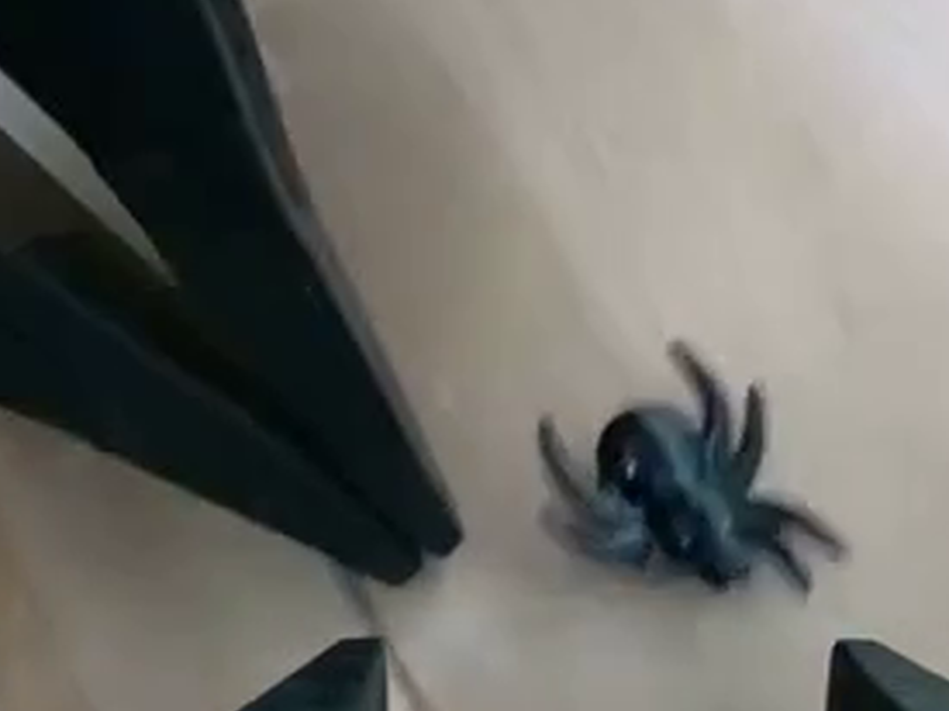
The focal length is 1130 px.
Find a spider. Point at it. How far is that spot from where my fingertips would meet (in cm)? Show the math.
Where the fingertips would meet: at (627, 707), depth ≈ 10.9 cm
Spider: at (678, 495), depth ≈ 12.4 cm
Ahead = object depth - fingertip depth = 12.4 - 10.9 = 1.5 cm
Right of the fingertips ≈ 0.7 cm
Down from the fingertips ≈ -2.1 cm
Straight-line distance = √(ahead² + right² + down²) = √(1.5² + 0.7² + (-2.1)²) = 2.7 cm
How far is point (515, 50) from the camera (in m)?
0.143
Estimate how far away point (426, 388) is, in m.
0.135
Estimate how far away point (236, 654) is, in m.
0.131
